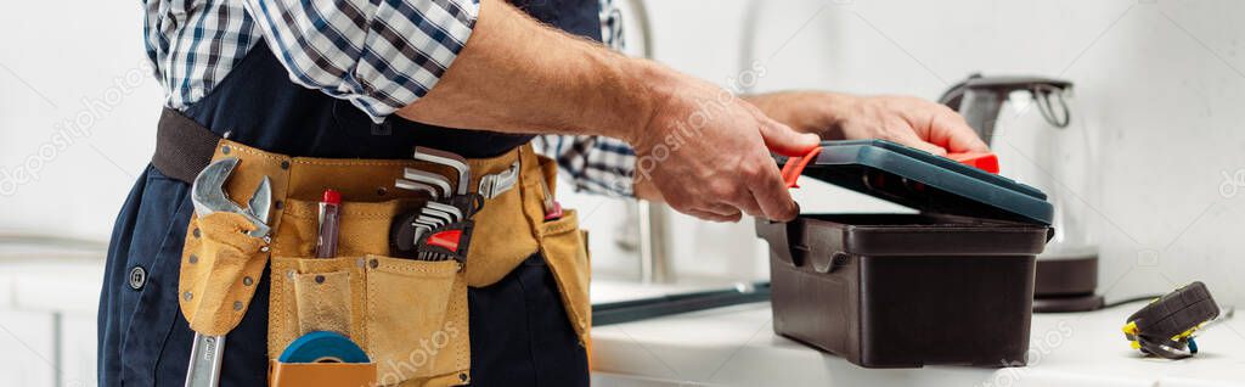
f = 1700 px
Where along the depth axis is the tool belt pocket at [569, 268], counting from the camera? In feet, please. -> Roughly 6.6 ft
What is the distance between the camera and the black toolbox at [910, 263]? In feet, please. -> Roughly 5.9 ft
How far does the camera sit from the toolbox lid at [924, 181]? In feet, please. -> Roughly 5.7 ft
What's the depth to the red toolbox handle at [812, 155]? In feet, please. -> Roughly 6.2 ft
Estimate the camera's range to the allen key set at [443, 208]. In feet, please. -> Roughly 6.0 ft
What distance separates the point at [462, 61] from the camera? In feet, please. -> Roughly 5.5 ft
